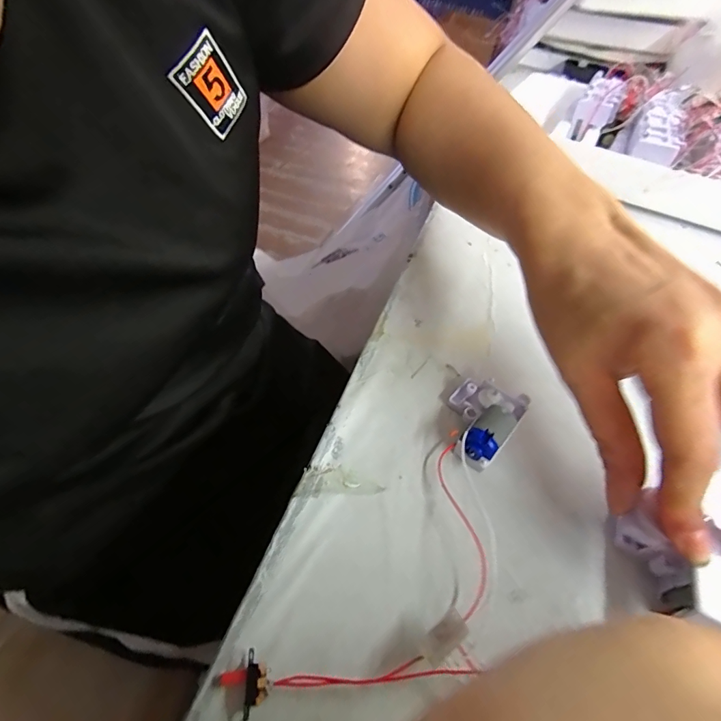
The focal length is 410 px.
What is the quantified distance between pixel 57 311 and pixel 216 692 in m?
0.159

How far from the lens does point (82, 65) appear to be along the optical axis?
0.168m

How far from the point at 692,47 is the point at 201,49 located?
792 millimetres

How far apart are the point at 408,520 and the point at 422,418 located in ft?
0.181

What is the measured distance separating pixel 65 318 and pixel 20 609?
272 mm

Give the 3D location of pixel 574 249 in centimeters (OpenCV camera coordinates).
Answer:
(9.6, -4.9, 18.4)

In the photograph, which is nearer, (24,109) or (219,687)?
(219,687)

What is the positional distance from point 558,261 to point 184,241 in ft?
0.603

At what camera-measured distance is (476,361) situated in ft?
0.807

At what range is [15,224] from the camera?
15.9cm

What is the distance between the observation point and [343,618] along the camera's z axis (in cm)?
15.1

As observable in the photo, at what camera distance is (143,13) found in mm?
178

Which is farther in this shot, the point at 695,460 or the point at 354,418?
the point at 354,418

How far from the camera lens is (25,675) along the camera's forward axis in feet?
1.307

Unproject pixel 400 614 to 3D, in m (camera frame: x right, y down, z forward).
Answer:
(0.015, 0.096, 0.153)

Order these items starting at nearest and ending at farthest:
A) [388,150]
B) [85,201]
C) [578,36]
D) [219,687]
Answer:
1. [219,687]
2. [85,201]
3. [388,150]
4. [578,36]

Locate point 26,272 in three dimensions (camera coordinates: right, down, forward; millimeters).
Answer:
(-134, -35, 164)

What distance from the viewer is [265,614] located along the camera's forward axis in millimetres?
150

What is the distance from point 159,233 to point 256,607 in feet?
0.571

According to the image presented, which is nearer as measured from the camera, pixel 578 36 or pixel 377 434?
pixel 377 434

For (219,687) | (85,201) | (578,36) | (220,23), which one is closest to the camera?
(219,687)

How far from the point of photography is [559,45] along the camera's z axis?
2.362 feet

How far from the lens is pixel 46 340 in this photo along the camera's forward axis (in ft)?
0.565
